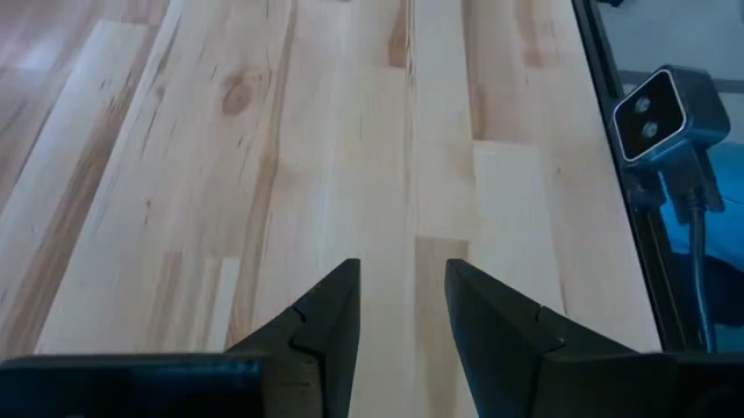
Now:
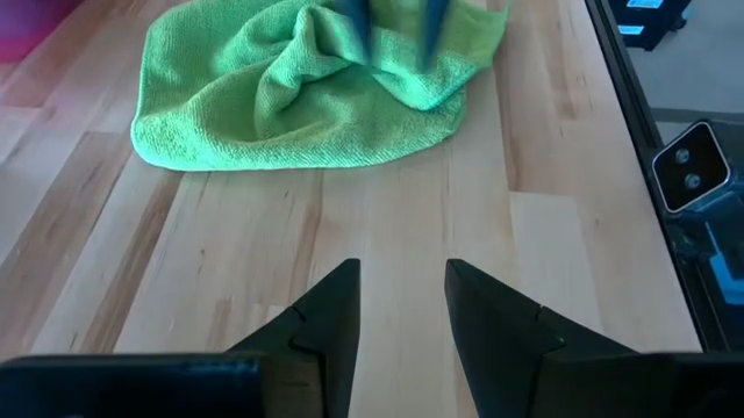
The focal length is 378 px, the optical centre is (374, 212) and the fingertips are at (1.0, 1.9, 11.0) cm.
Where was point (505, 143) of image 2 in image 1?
[470, 92]
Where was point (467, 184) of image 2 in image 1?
[431, 132]
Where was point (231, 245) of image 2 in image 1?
[180, 195]
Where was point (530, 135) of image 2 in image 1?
[495, 81]
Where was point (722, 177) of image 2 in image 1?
[678, 124]
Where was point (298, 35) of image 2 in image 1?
out of view
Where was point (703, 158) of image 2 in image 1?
[662, 106]
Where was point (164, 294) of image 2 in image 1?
[106, 248]
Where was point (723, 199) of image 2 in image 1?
[677, 146]
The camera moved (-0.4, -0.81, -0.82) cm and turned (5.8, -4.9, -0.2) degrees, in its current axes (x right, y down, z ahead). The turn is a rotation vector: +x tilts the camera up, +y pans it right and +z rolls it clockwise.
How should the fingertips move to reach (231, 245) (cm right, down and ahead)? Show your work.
Same point in image 1: (180, 195)
Lens distortion: small
Corrected for the turn = (180, 195) rotated by (-5.8, 4.9, 0.2) degrees = (219, 233)
Disparity in x = 219 − 231 = -12 px
Pixels from centre = 219 − 374 = -155 px
Depth = (focal length × move right − pixels from centre × move ahead) / disparity = (378 × (-0.4) − (-155) × (-0.82)) / (-12) = (-151.2 − 127.1) / (-12) = -278.3 / (-12) = 23.2 cm
Right of the camera = (x − centre x) × depth / focal length = (231 − 374) × 23.2 / 378 = -8.8 cm
Down from the camera = (y − centre y) × depth / focal length = (245 − 212) × 23.2 / 378 = 2.0 cm
From the fingertips = (right, down, depth) − fingertips = (-8.8, 2.0, 23.2) − (1.0, 1.9, 11.0) = (-9.8, 0.1, 12.2) cm
Between the fingers? no
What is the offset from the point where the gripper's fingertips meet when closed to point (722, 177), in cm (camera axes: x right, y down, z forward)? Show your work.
Same point in image 1: (678, 124)
Lens distortion: small, but the shift is too small to rely on once the turn is undone
Estimated depth ≈ 19.7 cm
Right of the camera ≈ 18.4 cm
Down from the camera ≈ -1.9 cm
From the fingertips = (right, down, depth) − fingertips = (18.4, -1.9, 19.7) − (1.0, 1.9, 11.0) = (17.4, -3.8, 8.7) cm
Between the fingers? no
